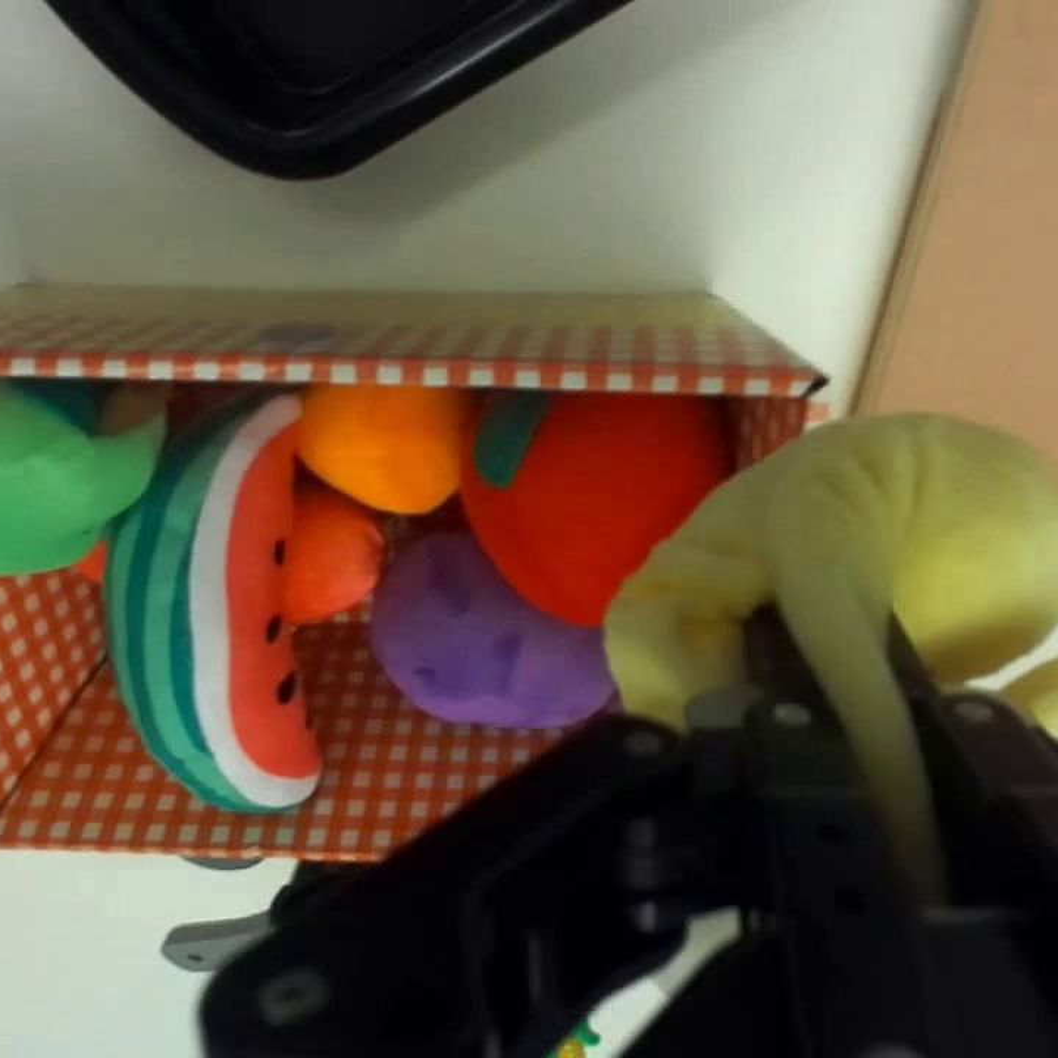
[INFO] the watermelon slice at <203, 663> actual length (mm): 118
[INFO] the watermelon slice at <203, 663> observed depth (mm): 298
